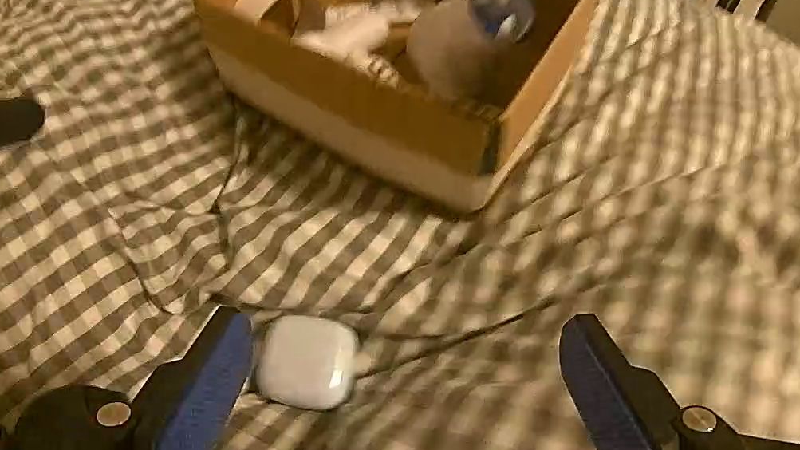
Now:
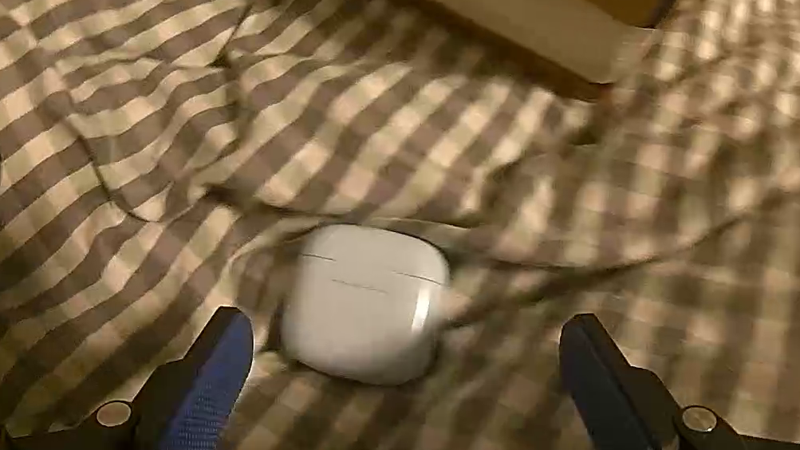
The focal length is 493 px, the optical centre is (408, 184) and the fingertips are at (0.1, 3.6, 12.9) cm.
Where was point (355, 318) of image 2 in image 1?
[300, 371]
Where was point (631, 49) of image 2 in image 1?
[484, 188]
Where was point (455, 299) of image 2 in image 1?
[363, 358]
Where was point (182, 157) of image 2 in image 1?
[194, 275]
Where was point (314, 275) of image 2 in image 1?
[275, 346]
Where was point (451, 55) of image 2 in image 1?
[370, 198]
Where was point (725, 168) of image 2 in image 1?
[546, 265]
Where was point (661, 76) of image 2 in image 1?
[523, 198]
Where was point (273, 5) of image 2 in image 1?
[249, 165]
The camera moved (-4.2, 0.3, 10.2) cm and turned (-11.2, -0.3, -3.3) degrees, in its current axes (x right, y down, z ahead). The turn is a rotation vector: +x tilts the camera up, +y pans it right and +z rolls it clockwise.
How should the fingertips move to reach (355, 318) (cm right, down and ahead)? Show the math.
In image 1: (300, 371)
Lens distortion: too large to triangulate
Depth ≈ 14.3 cm
Right of the camera = (x - centre x) * depth / focal length = (355 - 408) * 14.3 / 493 = -1.5 cm
Down from the camera = (y - centre y) * depth / focal length = (318 - 184) * 14.3 / 493 = 3.9 cm
From the fingertips = (right, down, depth) - fingertips = (-1.5, 3.9, 14.3) - (0.1, 3.6, 12.9) = (-1.6, 0.3, 1.4) cm
Between the fingers? maybe
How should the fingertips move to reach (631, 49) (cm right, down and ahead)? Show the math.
In image 1: (484, 188)
Lens distortion: too large to triangulate
Depth ≈ 17.0 cm
Right of the camera ≈ 8.5 cm
Down from the camera ≈ -5.1 cm
From the fingertips = (right, down, depth) - fingertips = (8.5, -5.1, 17.0) - (0.1, 3.6, 12.9) = (8.4, -8.7, 4.1) cm
Between the fingers? no
